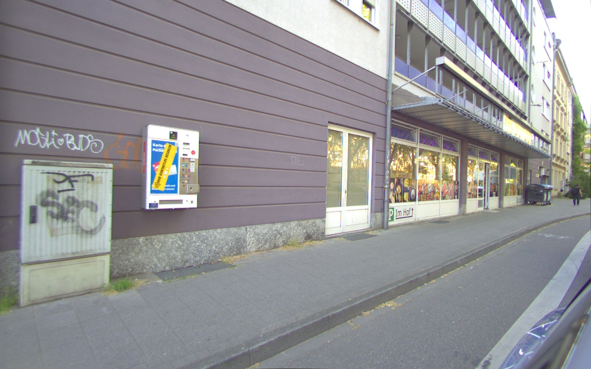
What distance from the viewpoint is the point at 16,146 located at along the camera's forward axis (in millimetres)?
3150

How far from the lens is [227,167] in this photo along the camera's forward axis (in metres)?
4.86

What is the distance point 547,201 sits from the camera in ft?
67.0

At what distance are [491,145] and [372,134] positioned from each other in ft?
34.0

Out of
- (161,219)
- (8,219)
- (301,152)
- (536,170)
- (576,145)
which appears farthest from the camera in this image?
(576,145)

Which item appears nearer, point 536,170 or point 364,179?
point 364,179

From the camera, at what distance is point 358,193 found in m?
7.61

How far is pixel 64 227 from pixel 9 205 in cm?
56

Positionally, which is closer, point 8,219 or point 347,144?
point 8,219

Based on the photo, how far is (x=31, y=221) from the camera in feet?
9.81

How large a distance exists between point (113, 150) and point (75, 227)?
985mm

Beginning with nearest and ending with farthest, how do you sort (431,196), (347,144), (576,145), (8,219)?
(8,219) → (347,144) → (431,196) → (576,145)

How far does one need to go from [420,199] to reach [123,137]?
8837 mm

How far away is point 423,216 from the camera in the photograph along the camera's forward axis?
33.3 ft

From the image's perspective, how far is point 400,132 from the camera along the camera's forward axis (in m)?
10.5

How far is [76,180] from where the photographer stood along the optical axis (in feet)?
10.6

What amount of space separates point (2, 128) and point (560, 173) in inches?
1734

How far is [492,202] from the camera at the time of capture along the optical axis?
15.7 meters

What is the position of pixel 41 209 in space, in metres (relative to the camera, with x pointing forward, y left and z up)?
(3.05, 2.50, -0.28)

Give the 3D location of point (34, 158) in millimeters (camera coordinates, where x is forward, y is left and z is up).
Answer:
(3229, 2715, 228)

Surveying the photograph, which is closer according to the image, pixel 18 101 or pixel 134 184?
pixel 18 101

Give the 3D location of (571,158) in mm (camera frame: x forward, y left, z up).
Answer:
(39815, -36438, 2799)

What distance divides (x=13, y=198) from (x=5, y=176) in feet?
0.70
